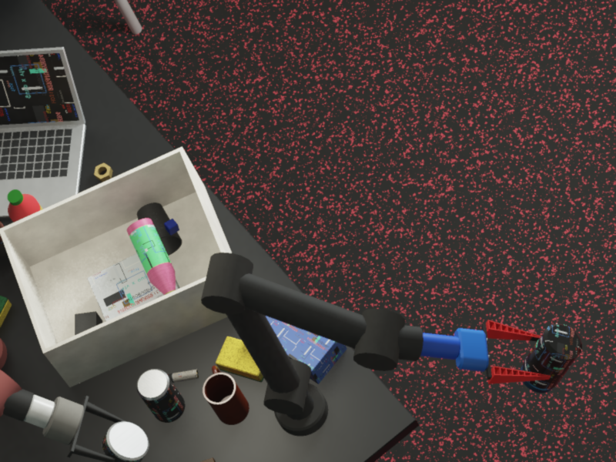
1. In the actual world, the battery near (x=183, y=376) is how far from the nut near (x=102, y=169)? A rough figure will do.
~0.5 meters
2. What distance is the bottle near (x=152, y=255) from the camera at? A rough figure will do.
~5.3 meters
3. Depth estimate for the cube near (x=172, y=226), please. A rough figure will do.
~5.3 meters
4. How far is the nut near (x=102, y=169) from where the picture was taken? A rough figure will do.
~5.5 meters
5. Can you estimate how far the bottle near (x=152, y=255) is from the cube near (x=172, y=226)? A rough figure will do.
~0.1 meters
6. Looking at this photo, what's the depth of the battery near (x=183, y=376)? A rough figure will do.
~5.3 meters
7. Measure how far the spot at pixel (x=56, y=157) and the spot at pixel (x=56, y=278) are from each other. A rough figure will do.
~0.3 meters
8. How far are the spot at pixel (x=175, y=138) and the spot at pixel (x=573, y=38) from each other? A rough figure will do.
~1.0 meters
